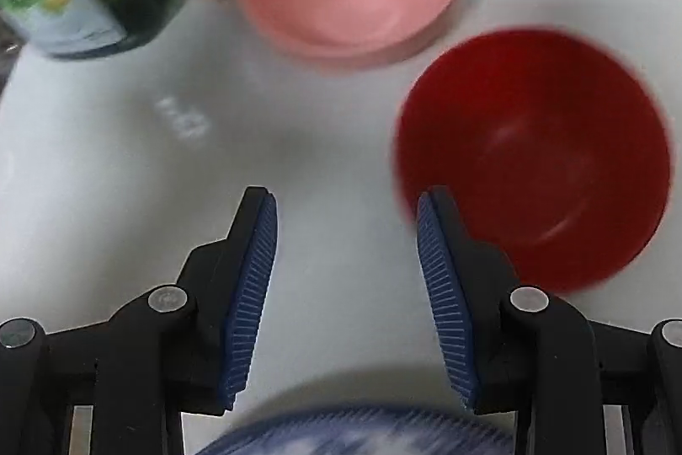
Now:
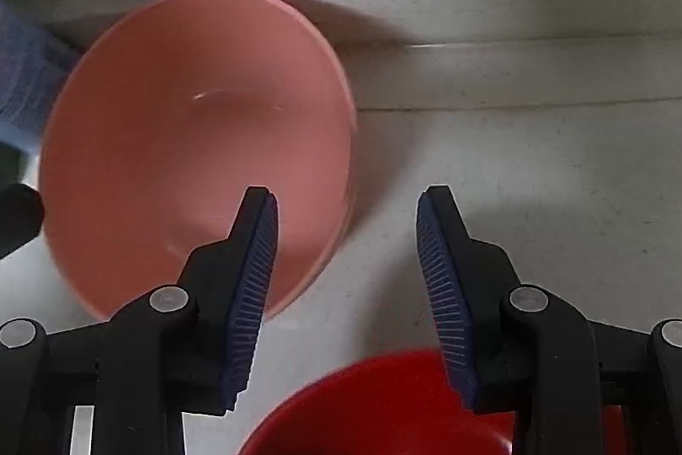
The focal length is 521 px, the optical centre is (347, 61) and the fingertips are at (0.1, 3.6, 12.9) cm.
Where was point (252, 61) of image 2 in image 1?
out of view
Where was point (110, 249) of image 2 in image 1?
[283, 29]
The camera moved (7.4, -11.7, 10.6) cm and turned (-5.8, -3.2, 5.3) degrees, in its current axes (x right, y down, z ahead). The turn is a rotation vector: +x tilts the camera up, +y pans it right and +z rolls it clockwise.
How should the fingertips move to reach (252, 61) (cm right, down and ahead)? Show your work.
Match in image 1: out of view, so can't triangulate
Depth ≈ 20.1 cm
Right of the camera = (x − centre x) × depth / focal length = (252 − 347) × 20.1 / 521 = -3.7 cm
Down from the camera = (y − centre y) × depth / focal length = (61 − 61) × 20.1 / 521 = 0.0 cm
Offset = (right, down, depth) − fingertips = (-3.7, 0.0, 20.1) − (0.1, 3.6, 12.9) = (-3.8, -3.6, 7.2) cm
Between the fingers? no
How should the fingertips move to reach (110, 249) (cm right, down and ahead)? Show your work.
Match in image 1: (283, 29)
Lens distortion: too large to triangulate
Depth ≈ 18.4 cm
Right of the camera ≈ -9.5 cm
Down from the camera ≈ 7.6 cm
Offset = (right, down, depth) − fingertips = (-9.5, 7.6, 18.4) − (0.1, 3.6, 12.9) = (-9.6, 4.0, 5.5) cm
Between the fingers? no
